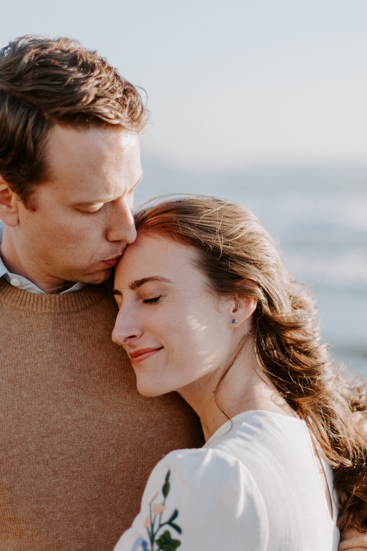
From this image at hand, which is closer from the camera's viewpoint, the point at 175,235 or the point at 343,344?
the point at 175,235

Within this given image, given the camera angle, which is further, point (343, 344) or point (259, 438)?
point (343, 344)

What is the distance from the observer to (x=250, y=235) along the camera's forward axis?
2134 millimetres

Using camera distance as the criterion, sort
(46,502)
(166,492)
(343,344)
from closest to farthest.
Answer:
(166,492), (46,502), (343,344)

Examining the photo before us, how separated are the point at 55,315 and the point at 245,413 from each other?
814 mm

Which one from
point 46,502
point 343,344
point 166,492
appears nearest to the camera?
point 166,492

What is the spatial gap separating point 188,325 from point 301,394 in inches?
17.9

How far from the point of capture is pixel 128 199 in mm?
2086

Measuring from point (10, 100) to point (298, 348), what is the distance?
1.30m

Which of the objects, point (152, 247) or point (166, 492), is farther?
point (152, 247)

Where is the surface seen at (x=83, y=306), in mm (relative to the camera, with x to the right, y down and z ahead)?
(-368, 114, 2173)

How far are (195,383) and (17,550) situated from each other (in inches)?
31.4

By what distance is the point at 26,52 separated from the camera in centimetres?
201

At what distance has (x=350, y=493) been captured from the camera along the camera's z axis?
82.3 inches

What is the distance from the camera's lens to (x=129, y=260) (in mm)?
2060

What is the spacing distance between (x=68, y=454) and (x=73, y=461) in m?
0.03

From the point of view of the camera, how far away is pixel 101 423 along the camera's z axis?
2.00 metres

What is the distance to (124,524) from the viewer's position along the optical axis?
194 cm

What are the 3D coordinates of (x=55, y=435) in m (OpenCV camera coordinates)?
(-0.43, 0.53, 1.94)

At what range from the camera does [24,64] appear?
6.54ft

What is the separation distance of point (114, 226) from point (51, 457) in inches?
31.6

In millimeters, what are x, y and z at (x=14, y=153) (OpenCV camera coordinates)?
(-556, -400, 1967)

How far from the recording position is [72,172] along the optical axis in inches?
75.7
